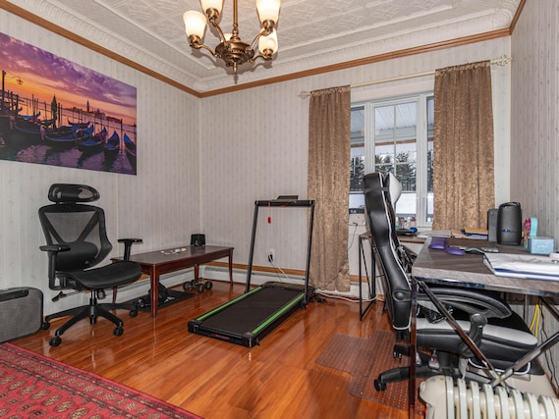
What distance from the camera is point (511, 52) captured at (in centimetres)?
292

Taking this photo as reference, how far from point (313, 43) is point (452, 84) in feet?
5.10

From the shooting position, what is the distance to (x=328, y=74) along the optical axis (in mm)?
3755

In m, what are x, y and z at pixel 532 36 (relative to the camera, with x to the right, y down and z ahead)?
(1.87, -1.28, 2.28)

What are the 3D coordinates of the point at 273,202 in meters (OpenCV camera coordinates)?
(-0.07, -0.08, 3.68)

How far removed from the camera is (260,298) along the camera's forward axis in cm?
321

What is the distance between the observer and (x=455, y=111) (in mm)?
3060

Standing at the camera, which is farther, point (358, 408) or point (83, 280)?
point (83, 280)

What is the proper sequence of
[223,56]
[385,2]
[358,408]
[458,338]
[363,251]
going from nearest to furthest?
1. [458,338]
2. [358,408]
3. [223,56]
4. [385,2]
5. [363,251]

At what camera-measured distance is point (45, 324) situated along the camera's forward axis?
2573 millimetres

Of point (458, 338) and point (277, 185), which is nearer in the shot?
point (458, 338)

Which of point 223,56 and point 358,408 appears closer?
point 358,408

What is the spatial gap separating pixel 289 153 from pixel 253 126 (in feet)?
2.25

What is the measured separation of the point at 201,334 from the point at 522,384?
2.24 metres

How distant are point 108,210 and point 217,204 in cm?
152

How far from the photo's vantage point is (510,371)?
3.81 ft

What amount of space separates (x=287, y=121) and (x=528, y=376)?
131 inches

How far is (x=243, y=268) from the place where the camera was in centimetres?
425

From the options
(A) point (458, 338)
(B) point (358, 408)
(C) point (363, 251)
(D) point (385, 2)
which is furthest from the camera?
(C) point (363, 251)

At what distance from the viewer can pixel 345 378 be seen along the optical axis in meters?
1.92

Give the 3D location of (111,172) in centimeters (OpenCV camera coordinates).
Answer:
(-185, -41, 332)

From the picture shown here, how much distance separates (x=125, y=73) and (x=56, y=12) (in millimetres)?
806

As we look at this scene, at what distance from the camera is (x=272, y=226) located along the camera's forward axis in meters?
4.06
